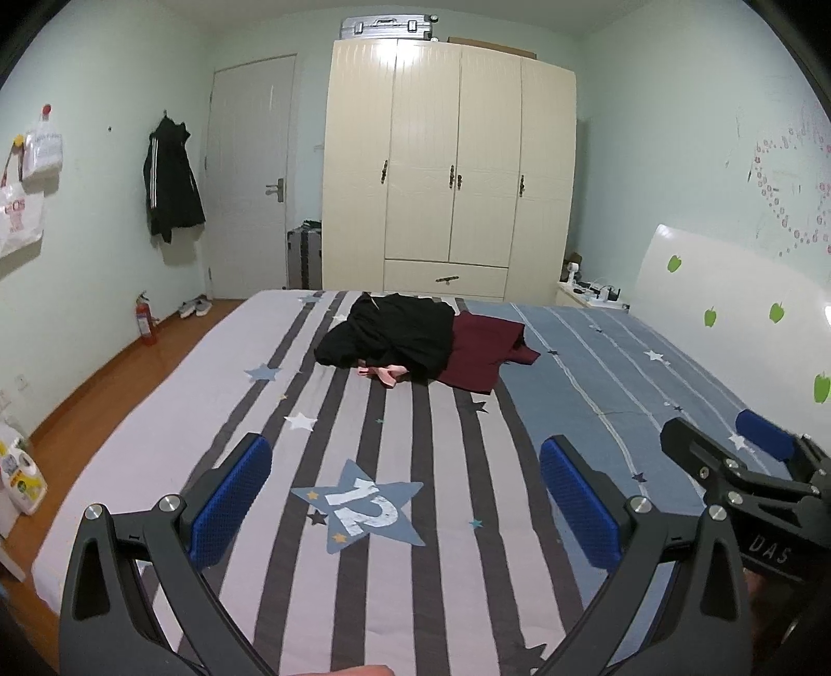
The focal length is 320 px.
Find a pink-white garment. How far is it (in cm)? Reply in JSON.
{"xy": [388, 374], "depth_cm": 75.7}
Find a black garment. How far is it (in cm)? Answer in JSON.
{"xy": [408, 332], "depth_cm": 78.5}
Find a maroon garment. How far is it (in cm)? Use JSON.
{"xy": [483, 341], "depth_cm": 91.4}
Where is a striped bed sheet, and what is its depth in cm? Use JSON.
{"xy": [474, 576], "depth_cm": 34.1}
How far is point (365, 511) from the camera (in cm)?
43.7
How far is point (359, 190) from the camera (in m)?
1.694
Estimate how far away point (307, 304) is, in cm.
122.0
